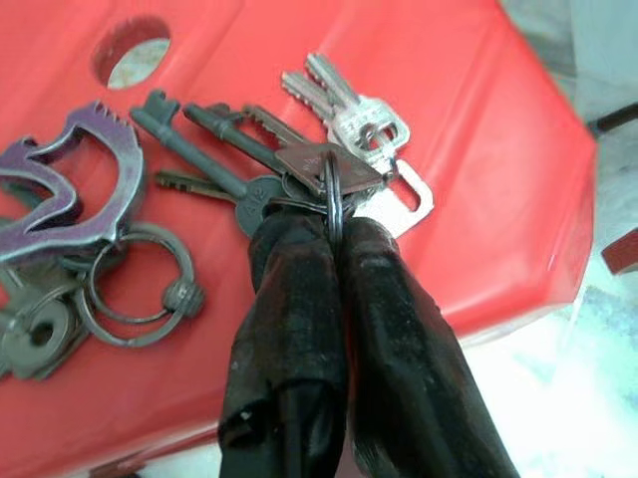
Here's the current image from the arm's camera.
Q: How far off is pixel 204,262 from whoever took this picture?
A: From the viewpoint of this photo, pixel 204,262 is 11.2 cm away.
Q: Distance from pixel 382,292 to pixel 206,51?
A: The estimated distance from pixel 382,292 to pixel 206,51 is 11.5 cm.
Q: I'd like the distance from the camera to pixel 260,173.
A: Pixel 260,173 has a depth from the camera of 11.8 cm.
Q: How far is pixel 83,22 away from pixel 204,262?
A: The direct distance between pixel 83,22 and pixel 204,262 works out to 11.4 cm.
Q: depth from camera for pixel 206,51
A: In this image, the depth of pixel 206,51 is roughly 14.0 cm.
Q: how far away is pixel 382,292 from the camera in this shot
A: The photo places pixel 382,292 at a depth of 6.5 cm.
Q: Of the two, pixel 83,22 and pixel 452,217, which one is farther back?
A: Between pixel 83,22 and pixel 452,217, the one lying at greater depth is pixel 83,22.
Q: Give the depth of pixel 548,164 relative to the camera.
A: The photo places pixel 548,164 at a depth of 10.9 cm.
